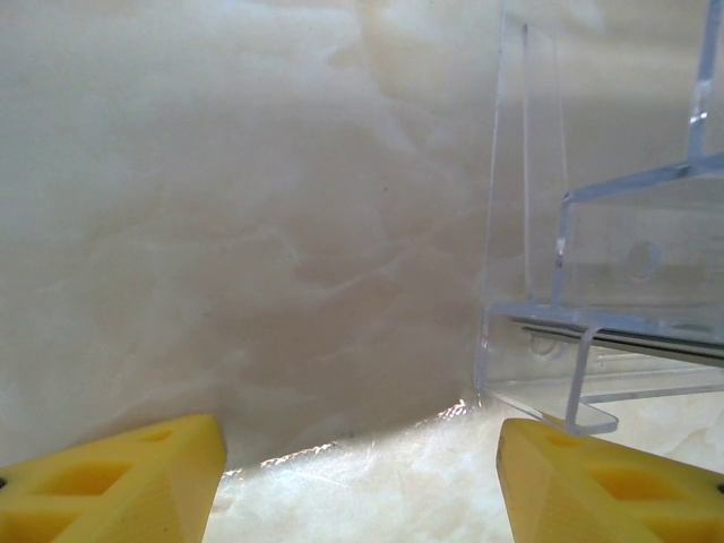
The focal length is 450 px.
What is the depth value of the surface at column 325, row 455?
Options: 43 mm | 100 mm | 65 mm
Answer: 100 mm
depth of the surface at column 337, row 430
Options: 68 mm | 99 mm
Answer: 99 mm
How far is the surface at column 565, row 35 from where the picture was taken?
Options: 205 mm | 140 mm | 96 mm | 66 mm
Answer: 96 mm
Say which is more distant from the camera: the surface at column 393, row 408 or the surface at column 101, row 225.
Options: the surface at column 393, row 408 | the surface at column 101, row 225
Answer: the surface at column 393, row 408
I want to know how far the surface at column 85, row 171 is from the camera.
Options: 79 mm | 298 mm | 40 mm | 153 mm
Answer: 79 mm
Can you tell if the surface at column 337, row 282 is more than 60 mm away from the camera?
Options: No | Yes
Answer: Yes
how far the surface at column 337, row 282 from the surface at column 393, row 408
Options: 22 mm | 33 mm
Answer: 33 mm
